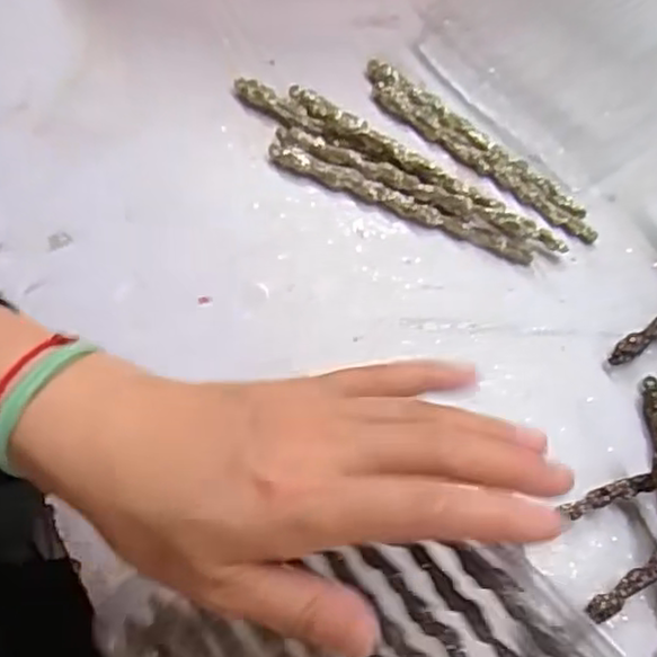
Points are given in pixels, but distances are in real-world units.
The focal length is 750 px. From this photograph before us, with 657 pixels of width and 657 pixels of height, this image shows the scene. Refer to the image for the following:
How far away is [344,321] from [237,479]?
0.585ft

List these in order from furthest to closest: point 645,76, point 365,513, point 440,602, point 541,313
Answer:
point 645,76
point 541,313
point 440,602
point 365,513

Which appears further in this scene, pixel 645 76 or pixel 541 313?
pixel 645 76

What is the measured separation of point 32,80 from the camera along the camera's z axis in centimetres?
47.5

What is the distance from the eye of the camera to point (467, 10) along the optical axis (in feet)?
1.620

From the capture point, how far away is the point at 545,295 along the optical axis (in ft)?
1.351

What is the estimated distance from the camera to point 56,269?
41.5 centimetres

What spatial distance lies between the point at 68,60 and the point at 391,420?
1.112ft

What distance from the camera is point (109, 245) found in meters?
0.423

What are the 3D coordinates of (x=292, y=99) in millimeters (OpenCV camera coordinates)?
(-18, -124, 466)

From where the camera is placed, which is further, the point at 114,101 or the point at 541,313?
the point at 114,101

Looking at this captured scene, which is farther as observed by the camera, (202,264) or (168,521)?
(202,264)

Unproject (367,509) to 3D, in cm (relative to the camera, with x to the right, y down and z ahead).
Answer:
(1.3, 5.8, 23.0)

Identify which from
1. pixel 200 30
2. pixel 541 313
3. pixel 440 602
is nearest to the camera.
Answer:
pixel 440 602

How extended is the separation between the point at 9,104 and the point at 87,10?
84mm

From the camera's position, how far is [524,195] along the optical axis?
44.1 cm

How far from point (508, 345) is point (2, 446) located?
248mm

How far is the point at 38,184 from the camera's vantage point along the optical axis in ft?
1.442

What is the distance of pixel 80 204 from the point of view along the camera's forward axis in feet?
1.425

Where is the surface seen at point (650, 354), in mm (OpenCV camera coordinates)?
(170, 15, 390)

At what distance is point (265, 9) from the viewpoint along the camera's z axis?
0.515m

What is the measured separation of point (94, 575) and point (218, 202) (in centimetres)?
21.4

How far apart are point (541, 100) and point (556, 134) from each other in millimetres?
22
